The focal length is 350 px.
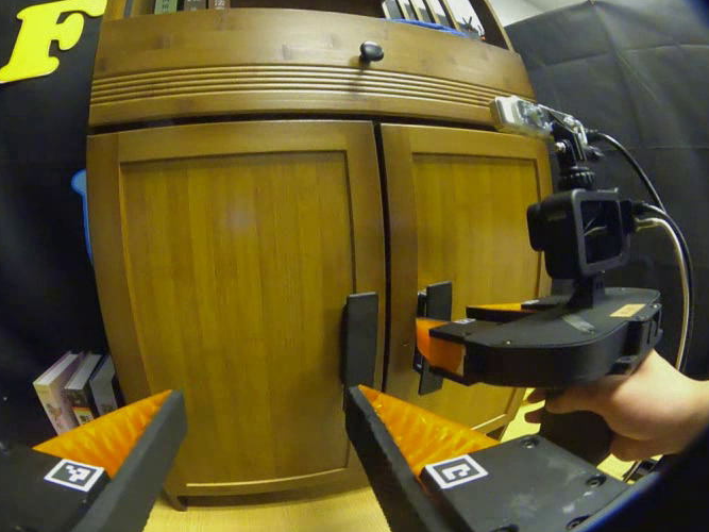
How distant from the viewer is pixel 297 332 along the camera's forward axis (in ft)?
1.128

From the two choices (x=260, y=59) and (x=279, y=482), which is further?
(x=279, y=482)

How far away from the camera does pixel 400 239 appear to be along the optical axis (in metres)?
0.365

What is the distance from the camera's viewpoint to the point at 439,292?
361 millimetres

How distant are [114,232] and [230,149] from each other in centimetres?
14.1

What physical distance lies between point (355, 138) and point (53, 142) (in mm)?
681

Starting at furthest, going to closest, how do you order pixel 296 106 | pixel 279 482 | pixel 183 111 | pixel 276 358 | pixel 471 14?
pixel 471 14, pixel 279 482, pixel 276 358, pixel 296 106, pixel 183 111

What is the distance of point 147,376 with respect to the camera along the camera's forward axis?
289 mm

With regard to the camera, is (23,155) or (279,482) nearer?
(279,482)

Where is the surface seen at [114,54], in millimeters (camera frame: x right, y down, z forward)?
(-223, -240, 210)

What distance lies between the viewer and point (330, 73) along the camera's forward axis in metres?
0.302

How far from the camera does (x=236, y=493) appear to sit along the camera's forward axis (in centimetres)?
37.2

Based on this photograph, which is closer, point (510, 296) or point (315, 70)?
point (315, 70)

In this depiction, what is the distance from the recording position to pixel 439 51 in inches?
13.78

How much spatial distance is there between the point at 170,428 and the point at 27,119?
0.847 m

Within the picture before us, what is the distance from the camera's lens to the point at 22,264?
0.486m

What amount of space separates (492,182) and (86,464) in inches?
18.84

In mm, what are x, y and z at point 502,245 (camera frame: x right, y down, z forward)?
(204, -26, 435)

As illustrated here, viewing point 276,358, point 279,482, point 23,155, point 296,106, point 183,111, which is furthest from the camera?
point 23,155

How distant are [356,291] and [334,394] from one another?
145 mm

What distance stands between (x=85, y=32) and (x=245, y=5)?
0.424m

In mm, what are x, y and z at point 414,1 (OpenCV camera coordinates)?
(203, -679, 565)

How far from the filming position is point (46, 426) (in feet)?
1.786
